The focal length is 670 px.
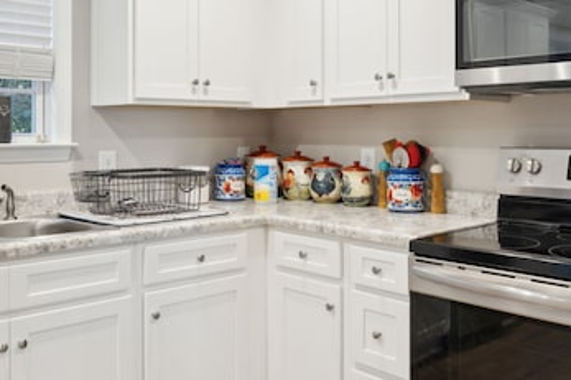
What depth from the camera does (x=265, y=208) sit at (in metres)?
3.03

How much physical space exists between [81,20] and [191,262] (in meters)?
1.20

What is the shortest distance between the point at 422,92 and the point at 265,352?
1.24 metres

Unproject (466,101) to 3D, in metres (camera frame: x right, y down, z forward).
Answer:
(0.74, -0.37, 2.78)

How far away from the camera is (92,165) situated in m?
2.95

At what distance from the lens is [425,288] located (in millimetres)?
2218

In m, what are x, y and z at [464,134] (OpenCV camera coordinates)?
(0.75, -0.24, 2.86)

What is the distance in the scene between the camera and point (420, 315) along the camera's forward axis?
7.36 feet

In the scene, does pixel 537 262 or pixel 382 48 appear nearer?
pixel 537 262

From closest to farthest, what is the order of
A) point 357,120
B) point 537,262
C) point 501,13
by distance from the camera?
point 537,262 → point 501,13 → point 357,120

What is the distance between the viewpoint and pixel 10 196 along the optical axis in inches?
103

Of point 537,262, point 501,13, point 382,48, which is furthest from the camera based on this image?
point 382,48

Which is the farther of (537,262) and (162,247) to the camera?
(162,247)

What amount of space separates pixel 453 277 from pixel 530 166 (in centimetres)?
70

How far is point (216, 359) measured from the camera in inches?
105

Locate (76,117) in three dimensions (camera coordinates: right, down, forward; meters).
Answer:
(-0.92, -0.32, 2.89)

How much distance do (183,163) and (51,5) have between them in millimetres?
976

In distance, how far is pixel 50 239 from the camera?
7.08 feet

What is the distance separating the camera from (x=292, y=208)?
3.03 metres

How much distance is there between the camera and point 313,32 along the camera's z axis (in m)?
3.03

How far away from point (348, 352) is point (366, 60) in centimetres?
119

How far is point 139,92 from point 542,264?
1687 mm
